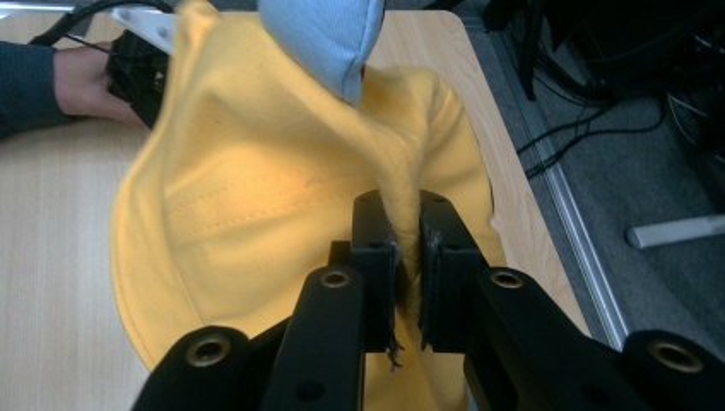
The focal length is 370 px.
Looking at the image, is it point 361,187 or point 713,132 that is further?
point 713,132

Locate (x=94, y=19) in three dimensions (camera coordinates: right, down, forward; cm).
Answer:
(-32.3, -22.4, 44.6)

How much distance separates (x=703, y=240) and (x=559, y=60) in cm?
84.0

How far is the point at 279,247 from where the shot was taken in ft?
0.403

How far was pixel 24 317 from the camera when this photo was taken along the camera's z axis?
0.324m

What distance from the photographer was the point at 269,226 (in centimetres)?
12.4

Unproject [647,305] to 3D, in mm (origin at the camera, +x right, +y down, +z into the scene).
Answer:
(918, 323, 1186)

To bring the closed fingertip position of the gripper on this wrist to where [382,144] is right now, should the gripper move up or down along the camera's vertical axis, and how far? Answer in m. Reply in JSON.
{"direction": "up", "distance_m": 0.021}

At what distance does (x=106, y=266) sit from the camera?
0.352 metres

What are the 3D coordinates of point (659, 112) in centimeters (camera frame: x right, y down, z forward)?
(123.7, -38.6, 153.4)

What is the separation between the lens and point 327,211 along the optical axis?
0.121 metres

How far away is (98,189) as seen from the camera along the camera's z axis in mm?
376

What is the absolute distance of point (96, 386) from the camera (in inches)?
12.53

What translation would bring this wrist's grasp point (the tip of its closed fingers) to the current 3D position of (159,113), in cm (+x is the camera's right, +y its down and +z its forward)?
(-19.6, -9.1, 23.0)

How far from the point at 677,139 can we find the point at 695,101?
0.216 metres

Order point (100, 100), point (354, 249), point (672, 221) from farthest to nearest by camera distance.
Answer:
point (672, 221) > point (100, 100) > point (354, 249)

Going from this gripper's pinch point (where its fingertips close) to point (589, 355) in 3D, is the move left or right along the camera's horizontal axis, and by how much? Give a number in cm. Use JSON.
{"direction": "right", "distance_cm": 2.4}

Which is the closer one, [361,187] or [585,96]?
[361,187]

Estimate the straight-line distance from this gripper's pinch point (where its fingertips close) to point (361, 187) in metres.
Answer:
0.017

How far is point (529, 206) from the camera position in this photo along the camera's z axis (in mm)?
477

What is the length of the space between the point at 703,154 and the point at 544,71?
28.74 inches

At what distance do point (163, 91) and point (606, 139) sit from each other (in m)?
1.553

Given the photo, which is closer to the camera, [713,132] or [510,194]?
[510,194]

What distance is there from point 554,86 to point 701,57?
0.574 metres

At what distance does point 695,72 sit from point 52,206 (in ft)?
6.610

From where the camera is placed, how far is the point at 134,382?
1.067 feet

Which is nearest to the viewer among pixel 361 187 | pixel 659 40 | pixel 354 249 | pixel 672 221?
pixel 354 249
